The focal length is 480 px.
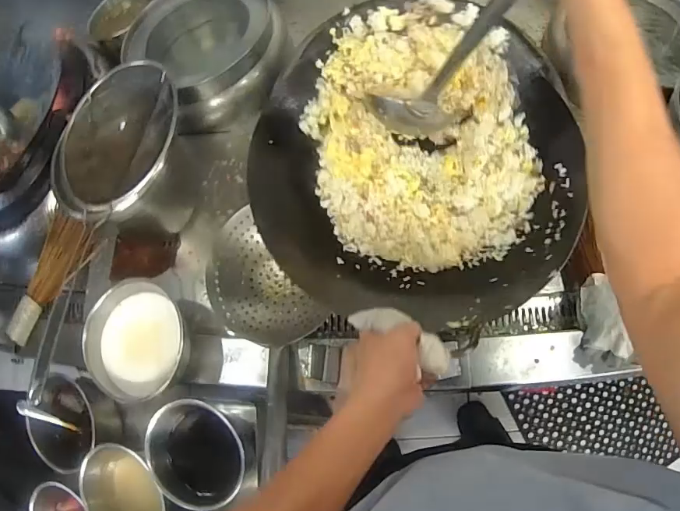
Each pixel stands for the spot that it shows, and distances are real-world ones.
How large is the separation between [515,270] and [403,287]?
14.4 centimetres

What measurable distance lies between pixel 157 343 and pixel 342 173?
39.1 cm

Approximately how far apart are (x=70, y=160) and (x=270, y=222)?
0.387 meters

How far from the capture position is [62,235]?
799 mm

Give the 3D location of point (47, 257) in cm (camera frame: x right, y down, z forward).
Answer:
(-56.3, 2.0, 78.6)

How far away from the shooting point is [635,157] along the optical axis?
0.270 meters

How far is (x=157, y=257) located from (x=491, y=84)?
0.623 meters

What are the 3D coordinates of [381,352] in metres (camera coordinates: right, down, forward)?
(0.039, 0.095, 0.463)

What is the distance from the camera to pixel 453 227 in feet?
2.059

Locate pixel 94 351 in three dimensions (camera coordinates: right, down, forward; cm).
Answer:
(-39.6, 15.6, 67.7)

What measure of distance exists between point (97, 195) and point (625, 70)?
685mm

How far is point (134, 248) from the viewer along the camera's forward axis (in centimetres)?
81.9

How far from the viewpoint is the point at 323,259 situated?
601 millimetres

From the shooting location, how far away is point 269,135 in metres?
0.632

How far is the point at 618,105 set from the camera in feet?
0.890

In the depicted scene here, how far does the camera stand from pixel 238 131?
0.936 metres

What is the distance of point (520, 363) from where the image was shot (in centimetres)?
66.0
